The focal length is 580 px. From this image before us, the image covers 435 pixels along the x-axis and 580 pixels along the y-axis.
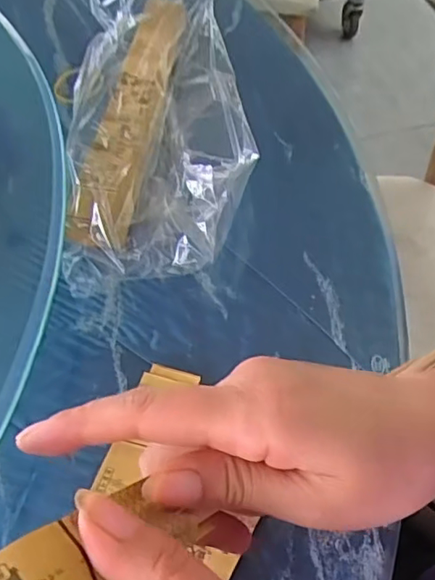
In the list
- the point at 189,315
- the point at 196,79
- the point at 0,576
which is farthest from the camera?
the point at 196,79

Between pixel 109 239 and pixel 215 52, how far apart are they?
23.0 centimetres

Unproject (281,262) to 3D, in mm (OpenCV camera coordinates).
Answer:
(45, -17, 408)

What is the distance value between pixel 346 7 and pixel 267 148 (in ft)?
5.881

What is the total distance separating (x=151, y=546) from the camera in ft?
0.508

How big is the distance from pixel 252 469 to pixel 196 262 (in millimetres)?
222

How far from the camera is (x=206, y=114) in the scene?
464mm

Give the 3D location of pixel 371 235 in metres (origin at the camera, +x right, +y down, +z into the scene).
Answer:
(0.112, -0.037, 0.424)

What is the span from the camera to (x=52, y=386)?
35.6 cm

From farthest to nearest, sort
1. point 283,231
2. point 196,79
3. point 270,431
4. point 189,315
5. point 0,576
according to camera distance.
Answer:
point 196,79, point 283,231, point 189,315, point 270,431, point 0,576

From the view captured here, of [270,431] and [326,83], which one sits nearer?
[270,431]

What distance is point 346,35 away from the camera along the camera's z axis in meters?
2.145

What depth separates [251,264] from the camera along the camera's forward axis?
410mm

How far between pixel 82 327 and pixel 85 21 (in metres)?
0.351

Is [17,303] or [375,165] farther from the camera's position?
[375,165]

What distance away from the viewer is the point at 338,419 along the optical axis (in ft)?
0.580

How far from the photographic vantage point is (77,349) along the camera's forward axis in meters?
0.374

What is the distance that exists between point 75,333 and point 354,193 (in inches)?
9.03

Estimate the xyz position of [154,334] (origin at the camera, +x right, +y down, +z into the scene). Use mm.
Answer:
(-40, 30, 378)

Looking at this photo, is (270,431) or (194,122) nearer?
(270,431)

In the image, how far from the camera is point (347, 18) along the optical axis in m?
2.090

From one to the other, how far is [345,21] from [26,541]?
2.220m

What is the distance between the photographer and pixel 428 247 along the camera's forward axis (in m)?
0.835
